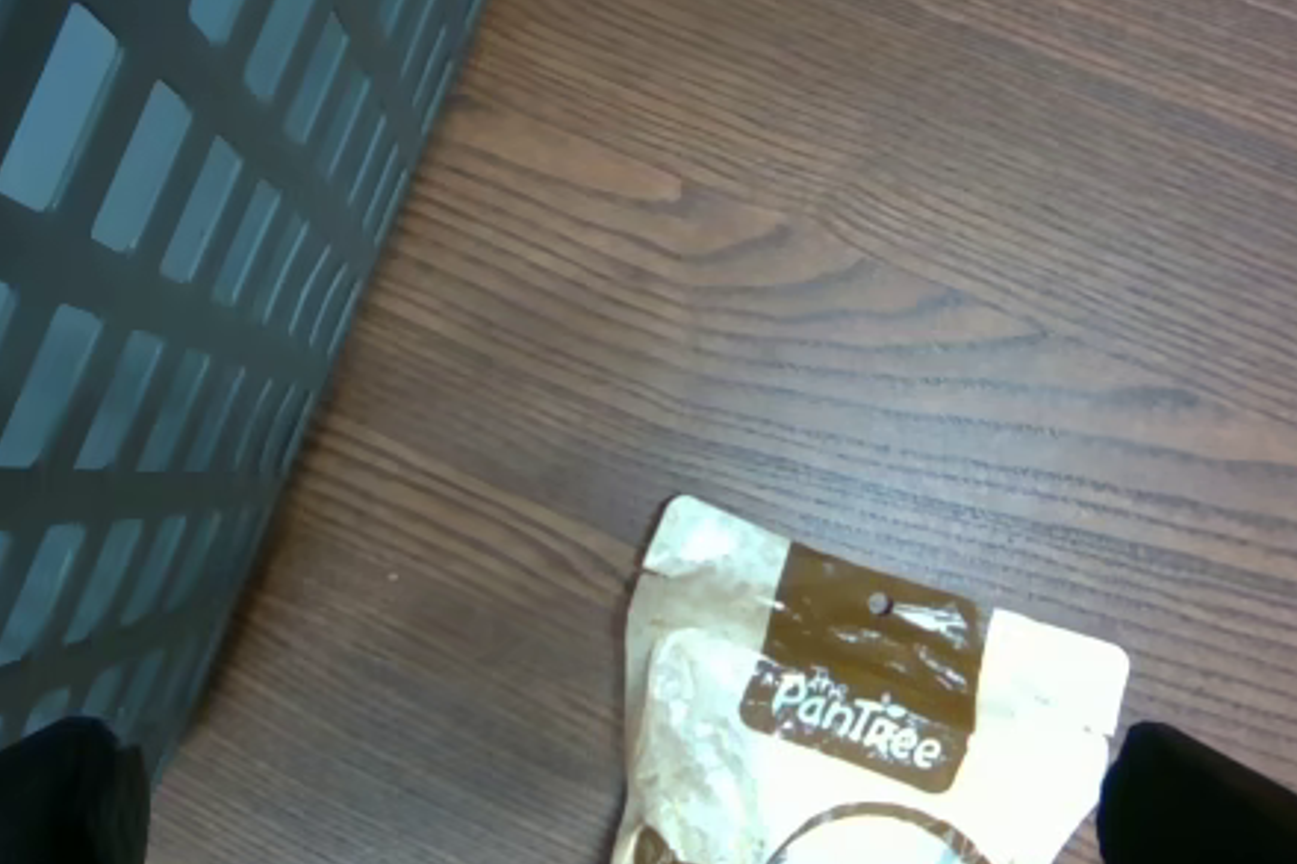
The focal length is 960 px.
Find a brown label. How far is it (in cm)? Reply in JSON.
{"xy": [865, 685], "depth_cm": 30.2}
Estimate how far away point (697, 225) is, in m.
0.332
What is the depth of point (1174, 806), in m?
0.079
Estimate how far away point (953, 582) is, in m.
0.319
